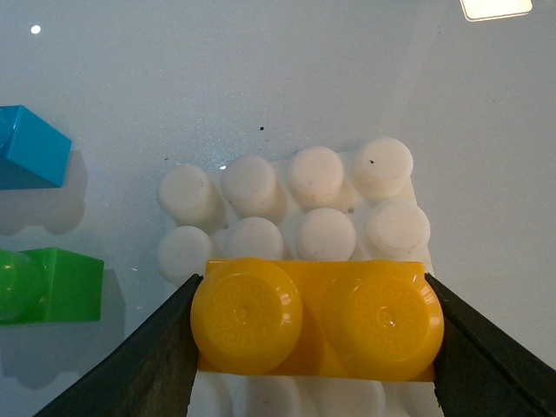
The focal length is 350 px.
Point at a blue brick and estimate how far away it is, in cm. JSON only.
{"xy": [30, 150], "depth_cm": 17.9}
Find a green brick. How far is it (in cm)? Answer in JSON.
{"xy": [60, 285], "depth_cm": 14.6}
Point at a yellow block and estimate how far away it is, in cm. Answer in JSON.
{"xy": [317, 326], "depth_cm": 8.5}
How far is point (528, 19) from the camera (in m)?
0.206
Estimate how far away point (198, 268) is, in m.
0.151
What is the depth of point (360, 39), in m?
0.215
